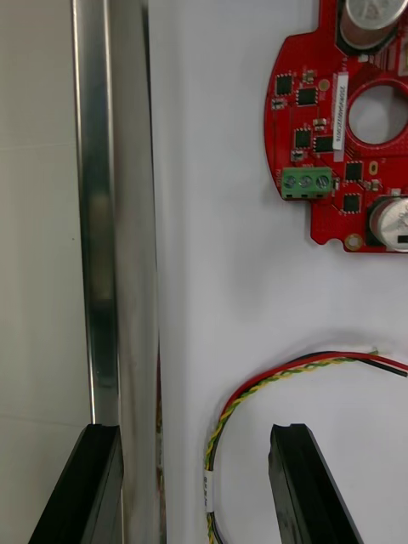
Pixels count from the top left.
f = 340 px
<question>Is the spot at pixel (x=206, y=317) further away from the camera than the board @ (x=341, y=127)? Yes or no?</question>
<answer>Yes.</answer>
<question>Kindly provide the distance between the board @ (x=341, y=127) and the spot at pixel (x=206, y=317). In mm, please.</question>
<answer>84 mm.</answer>
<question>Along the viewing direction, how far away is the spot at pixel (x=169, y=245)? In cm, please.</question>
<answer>13 cm.</answer>
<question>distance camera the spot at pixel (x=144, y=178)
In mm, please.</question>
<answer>118 mm.</answer>
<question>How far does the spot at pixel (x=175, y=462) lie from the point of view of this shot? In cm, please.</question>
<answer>16 cm.</answer>
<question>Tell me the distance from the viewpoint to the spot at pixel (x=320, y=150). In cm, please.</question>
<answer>11 cm.</answer>
